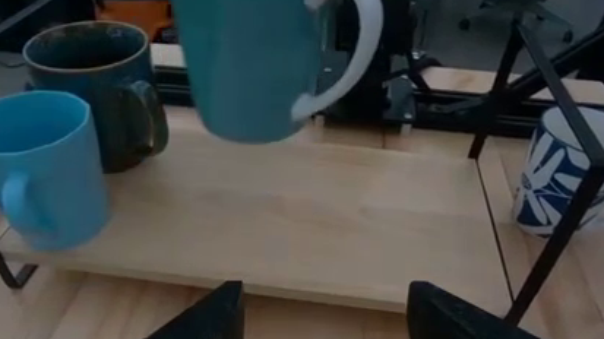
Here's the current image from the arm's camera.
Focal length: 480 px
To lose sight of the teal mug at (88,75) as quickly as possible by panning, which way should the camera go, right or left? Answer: right
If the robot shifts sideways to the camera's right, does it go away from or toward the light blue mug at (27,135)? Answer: away from
